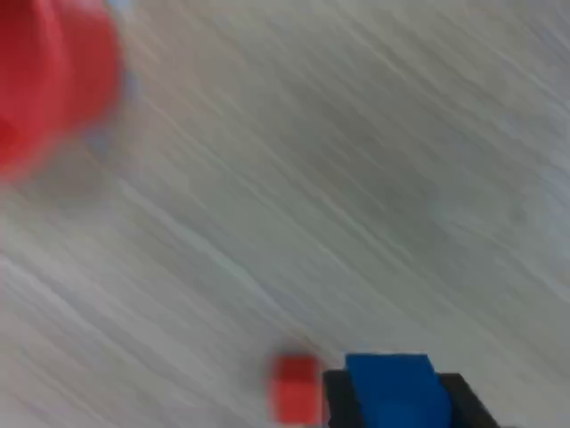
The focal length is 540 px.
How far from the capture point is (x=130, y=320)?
306mm

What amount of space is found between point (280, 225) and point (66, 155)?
0.116 meters

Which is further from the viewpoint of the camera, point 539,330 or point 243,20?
point 539,330

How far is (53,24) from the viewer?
19.3 cm

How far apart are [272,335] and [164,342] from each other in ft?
0.203

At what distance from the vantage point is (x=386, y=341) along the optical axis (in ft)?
0.954

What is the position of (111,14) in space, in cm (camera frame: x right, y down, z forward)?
(-8.1, -9.5, 25.9)

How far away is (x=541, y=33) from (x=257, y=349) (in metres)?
0.208

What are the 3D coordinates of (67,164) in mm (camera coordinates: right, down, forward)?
(-112, -27, 284)

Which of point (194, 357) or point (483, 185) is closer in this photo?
point (483, 185)

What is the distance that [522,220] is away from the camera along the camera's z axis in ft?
0.865

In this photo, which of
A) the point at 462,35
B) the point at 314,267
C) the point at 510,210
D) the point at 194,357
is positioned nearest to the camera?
the point at 462,35

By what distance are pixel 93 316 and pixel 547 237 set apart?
0.793 feet

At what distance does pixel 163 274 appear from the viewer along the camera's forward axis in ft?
0.969

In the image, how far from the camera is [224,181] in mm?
276

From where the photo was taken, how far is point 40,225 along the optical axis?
0.296m

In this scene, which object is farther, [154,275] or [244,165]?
[154,275]

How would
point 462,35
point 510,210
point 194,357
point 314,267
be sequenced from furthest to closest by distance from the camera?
point 194,357
point 314,267
point 510,210
point 462,35

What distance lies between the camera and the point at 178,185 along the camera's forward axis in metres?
0.280

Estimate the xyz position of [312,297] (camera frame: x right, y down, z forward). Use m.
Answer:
(0.015, 0.043, 0.289)

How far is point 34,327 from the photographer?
1.035 feet

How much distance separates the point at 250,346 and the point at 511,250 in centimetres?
14.5

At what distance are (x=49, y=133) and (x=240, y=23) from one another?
101 mm
